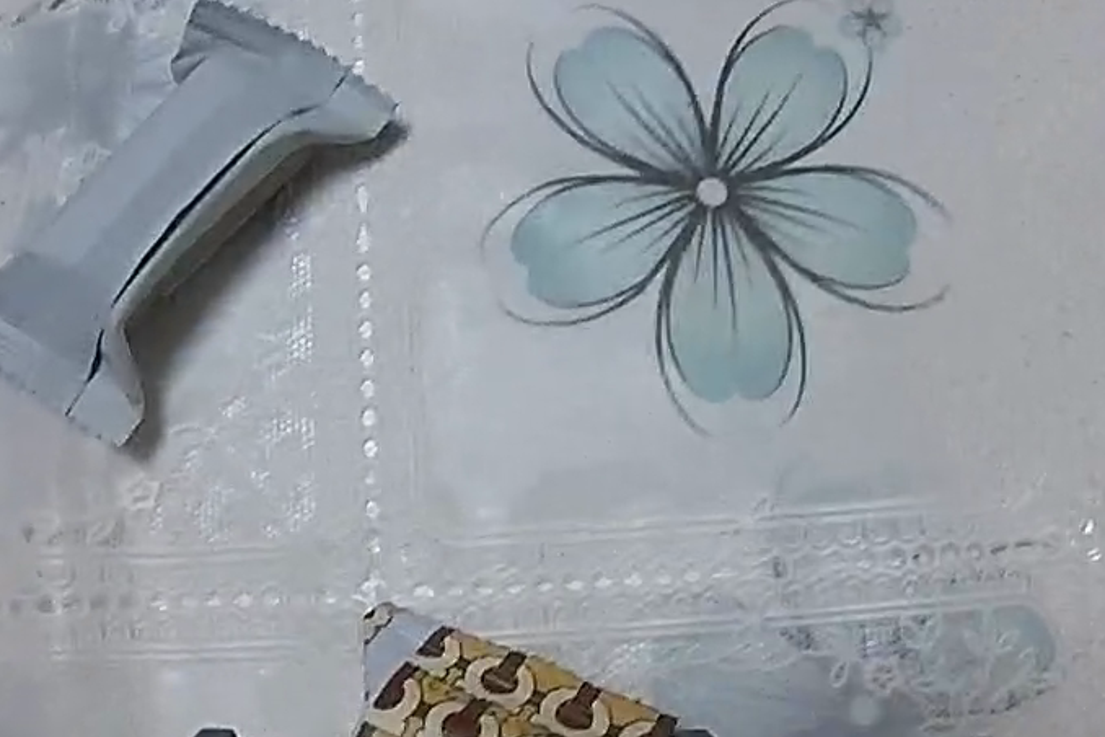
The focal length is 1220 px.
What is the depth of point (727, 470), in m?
0.20
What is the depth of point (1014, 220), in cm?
20.2
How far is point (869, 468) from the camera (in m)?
0.20
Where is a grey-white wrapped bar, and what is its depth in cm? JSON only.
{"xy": [171, 214], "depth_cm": 19.2}
